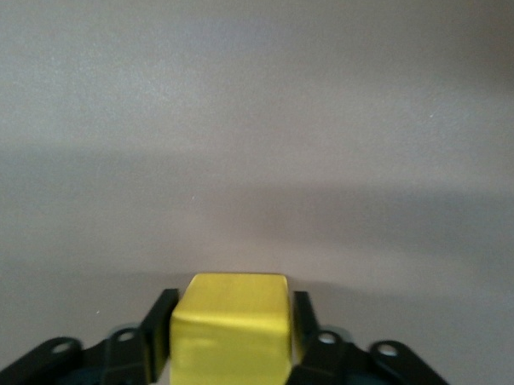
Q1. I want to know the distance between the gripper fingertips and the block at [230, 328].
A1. 3.0 centimetres

